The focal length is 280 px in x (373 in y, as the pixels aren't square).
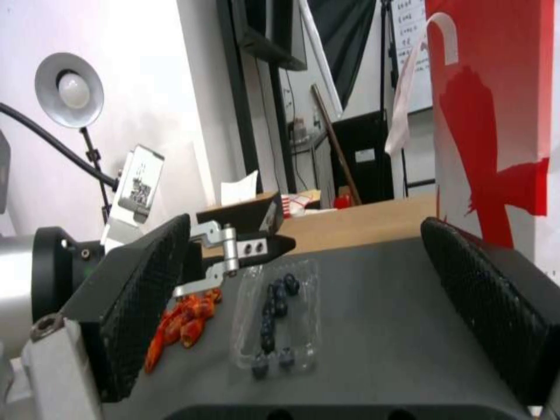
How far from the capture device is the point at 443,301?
1.199ft

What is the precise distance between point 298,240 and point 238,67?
49.1 cm

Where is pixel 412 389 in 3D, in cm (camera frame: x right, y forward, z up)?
(12.8, 27.2, -13.0)

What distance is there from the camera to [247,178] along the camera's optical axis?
2.790ft

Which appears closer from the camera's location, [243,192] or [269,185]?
[243,192]

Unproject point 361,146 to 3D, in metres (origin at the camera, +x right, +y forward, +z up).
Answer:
(0.790, 2.758, 0.473)

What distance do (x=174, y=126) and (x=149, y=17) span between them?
243 millimetres

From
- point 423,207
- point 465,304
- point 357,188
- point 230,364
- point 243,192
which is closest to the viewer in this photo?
point 465,304

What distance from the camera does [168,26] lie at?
82.2 centimetres

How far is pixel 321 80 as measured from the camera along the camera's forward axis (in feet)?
8.562

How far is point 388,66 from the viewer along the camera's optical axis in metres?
2.337

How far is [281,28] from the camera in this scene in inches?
42.33

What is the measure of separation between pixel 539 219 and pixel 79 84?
2.594 feet

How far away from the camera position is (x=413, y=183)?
2640mm

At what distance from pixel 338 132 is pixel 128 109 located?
217.8 centimetres

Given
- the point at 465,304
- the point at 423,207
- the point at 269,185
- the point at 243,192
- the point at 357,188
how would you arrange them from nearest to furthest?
the point at 465,304, the point at 423,207, the point at 243,192, the point at 269,185, the point at 357,188

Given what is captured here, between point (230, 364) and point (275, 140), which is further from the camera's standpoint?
point (275, 140)

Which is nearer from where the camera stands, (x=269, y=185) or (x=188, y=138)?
(x=188, y=138)

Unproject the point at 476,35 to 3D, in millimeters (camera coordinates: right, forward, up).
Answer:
(155, 221, 104)

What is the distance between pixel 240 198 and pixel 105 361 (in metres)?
0.764

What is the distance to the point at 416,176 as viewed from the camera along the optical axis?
2.657m

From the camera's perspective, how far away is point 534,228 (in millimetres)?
190

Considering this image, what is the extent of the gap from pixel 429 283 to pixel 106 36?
1.021 meters
